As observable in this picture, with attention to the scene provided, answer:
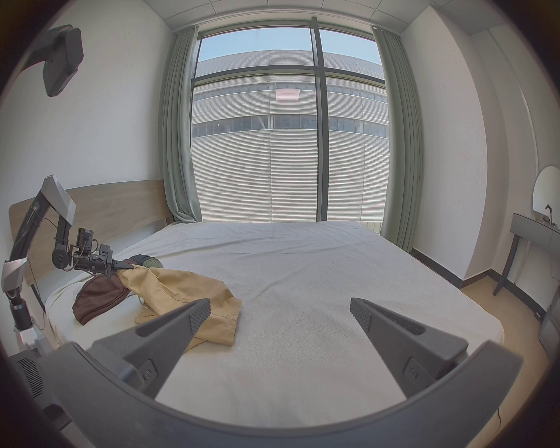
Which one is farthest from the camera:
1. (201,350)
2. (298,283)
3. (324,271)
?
(324,271)

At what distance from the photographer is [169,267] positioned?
0.645m

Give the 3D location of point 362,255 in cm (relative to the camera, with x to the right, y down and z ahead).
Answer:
(45.1, 17.0, 75.6)

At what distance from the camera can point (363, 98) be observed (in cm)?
123.1

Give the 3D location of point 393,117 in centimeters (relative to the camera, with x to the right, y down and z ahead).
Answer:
(116.7, -109.5, 111.4)

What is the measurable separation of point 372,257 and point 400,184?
1.101 m

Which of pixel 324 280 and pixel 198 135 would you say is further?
pixel 198 135

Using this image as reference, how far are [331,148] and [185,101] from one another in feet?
5.218

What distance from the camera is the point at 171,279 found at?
1.387 ft

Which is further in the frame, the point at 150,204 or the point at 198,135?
the point at 198,135

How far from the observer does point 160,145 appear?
1.206 m

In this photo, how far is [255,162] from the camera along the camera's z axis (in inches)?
58.39

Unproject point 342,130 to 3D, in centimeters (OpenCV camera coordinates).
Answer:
(63.6, -95.5, 132.7)

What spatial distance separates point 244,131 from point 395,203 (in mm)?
1723

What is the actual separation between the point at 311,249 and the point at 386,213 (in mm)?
1117

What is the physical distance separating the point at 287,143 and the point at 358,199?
95.4 cm

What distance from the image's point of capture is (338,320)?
1.223ft

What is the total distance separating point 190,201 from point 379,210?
6.673 ft

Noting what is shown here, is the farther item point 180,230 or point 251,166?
point 251,166

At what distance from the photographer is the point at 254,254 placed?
80.3 centimetres

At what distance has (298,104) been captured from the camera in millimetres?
1337

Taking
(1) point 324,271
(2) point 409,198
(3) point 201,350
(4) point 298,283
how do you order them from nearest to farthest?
(3) point 201,350
(4) point 298,283
(1) point 324,271
(2) point 409,198

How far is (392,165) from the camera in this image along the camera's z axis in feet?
4.126
